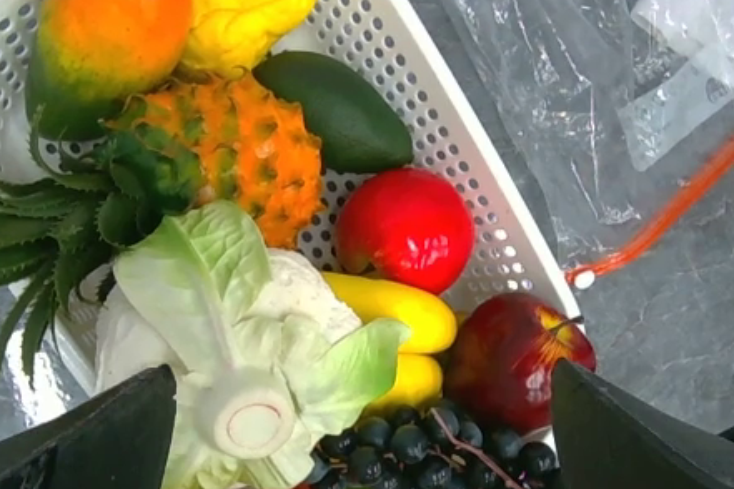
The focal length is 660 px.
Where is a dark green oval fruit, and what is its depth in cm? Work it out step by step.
Pixel: (363, 135)
Opposite edges: (291, 52), (384, 169)
Span in the image = √((384 - 291)² + (169 - 52)²) = 149 px
Actual span ≈ 8.3 cm
Depth = focal length · actual span / span in the image = 660 · 8.3 / 149 = 36.8 cm
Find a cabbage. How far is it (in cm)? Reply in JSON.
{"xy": [275, 376], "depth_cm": 25.3}
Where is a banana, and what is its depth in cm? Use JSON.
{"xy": [375, 298], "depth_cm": 33.6}
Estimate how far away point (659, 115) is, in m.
0.523
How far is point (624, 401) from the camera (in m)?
0.117
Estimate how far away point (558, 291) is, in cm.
38.1
